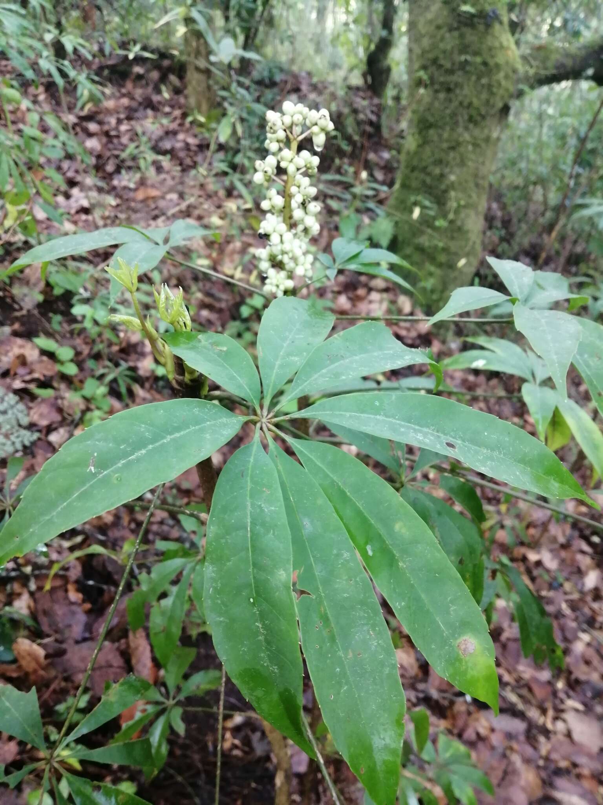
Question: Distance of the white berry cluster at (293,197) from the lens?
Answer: Roughly 47 centimetres from the viewpoint.

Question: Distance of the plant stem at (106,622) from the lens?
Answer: Roughly 36 centimetres from the viewpoint.

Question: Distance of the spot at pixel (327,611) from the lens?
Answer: Roughly 28 centimetres from the viewpoint.

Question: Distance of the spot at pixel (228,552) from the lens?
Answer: Roughly 28 centimetres from the viewpoint.

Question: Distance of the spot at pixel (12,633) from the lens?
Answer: Roughly 63 centimetres from the viewpoint.

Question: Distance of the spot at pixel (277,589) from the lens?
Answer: Roughly 27 centimetres from the viewpoint.

